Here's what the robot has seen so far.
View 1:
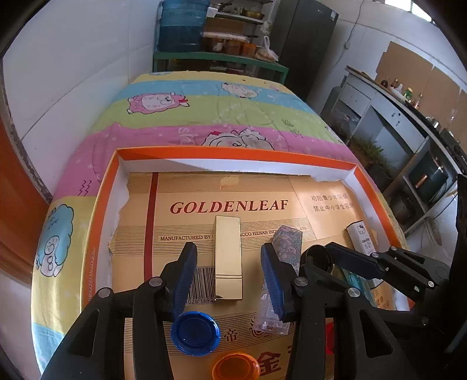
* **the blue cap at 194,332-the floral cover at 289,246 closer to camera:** the blue cap
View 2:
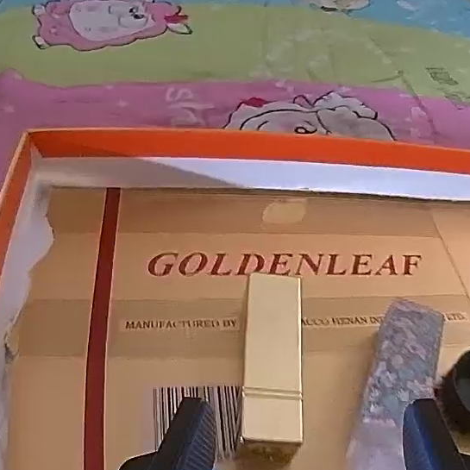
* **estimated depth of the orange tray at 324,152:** 9.0 inches
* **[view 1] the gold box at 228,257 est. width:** 0.7 inches
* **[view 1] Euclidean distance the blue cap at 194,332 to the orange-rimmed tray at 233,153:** 6.0 inches
